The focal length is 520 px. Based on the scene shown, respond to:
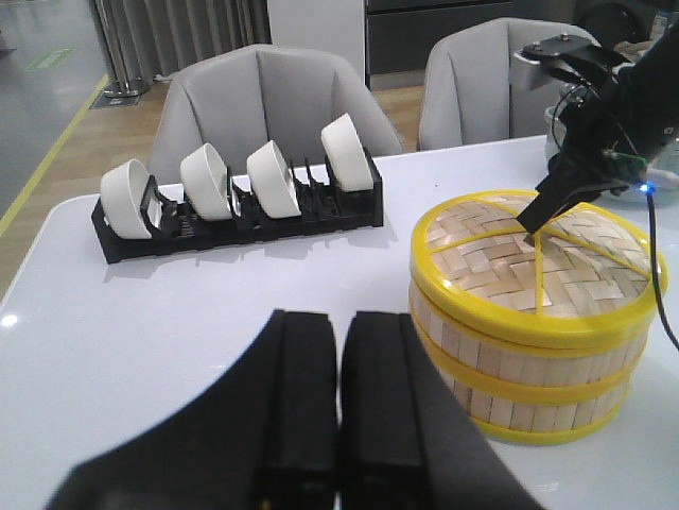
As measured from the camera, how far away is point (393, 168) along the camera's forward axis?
0.941 meters

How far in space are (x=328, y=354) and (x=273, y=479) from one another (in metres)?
0.029

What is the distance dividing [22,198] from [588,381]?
2.866 metres

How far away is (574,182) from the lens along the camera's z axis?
40.9cm

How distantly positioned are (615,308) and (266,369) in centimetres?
39.6

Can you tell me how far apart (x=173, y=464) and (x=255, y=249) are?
0.700 metres

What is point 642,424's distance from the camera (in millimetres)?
483

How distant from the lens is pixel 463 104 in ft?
3.681

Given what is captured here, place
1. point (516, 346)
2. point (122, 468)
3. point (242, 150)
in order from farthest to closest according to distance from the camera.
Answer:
point (242, 150), point (516, 346), point (122, 468)

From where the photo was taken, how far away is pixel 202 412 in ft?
0.242

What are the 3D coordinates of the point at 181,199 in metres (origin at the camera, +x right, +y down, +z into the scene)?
(-0.268, -0.055, 0.881)

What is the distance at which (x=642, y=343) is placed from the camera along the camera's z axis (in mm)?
440

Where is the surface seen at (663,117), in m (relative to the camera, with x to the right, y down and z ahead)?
(0.221, -0.078, 0.359)

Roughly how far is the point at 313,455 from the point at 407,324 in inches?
1.59

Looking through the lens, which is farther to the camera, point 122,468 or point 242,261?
point 242,261

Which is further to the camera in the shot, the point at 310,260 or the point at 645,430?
the point at 310,260

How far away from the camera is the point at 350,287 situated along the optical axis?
67.3cm

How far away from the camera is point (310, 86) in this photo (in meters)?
1.047

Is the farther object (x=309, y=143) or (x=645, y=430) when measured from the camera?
(x=309, y=143)

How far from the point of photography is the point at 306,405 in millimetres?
81

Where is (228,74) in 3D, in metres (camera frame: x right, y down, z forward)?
(-0.222, -0.310, 1.036)

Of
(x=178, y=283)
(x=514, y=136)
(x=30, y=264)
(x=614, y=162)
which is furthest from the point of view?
(x=514, y=136)

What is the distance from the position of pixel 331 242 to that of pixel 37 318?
0.391 metres
